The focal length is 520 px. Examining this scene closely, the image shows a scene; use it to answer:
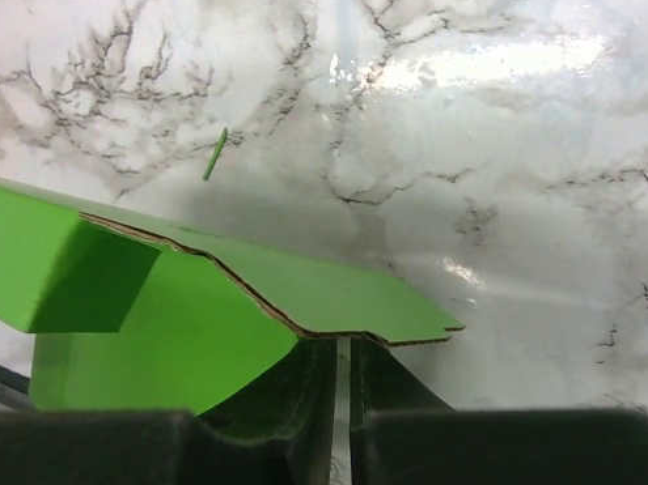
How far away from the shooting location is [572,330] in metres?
0.160

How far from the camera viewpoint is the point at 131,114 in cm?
26.3

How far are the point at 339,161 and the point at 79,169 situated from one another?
6.89 inches

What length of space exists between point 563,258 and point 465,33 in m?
0.078

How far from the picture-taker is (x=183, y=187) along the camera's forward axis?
253mm

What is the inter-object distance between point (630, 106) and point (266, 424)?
0.132 metres

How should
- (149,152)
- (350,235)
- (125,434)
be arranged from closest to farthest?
(125,434)
(350,235)
(149,152)

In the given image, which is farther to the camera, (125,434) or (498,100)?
(498,100)

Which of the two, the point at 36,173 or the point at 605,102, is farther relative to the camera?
the point at 36,173

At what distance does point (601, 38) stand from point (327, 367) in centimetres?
11.8

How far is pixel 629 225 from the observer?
14.5 cm

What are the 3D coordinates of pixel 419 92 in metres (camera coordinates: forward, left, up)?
(0.175, -0.033, 0.051)

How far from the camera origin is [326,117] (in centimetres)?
19.8

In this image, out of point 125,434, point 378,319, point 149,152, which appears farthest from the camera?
point 149,152

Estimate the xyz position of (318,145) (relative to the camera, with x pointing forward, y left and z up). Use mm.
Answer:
(203, 2, 38)

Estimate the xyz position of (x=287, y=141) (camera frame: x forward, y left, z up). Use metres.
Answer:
(0.211, 0.014, 0.041)

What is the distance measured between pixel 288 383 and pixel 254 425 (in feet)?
0.069

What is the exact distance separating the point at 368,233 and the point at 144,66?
0.457 feet

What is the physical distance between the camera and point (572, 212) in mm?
153

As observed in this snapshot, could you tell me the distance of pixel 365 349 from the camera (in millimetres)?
111

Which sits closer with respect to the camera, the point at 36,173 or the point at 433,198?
the point at 433,198

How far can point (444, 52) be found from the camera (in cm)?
16.7

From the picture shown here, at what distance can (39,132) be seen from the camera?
315mm
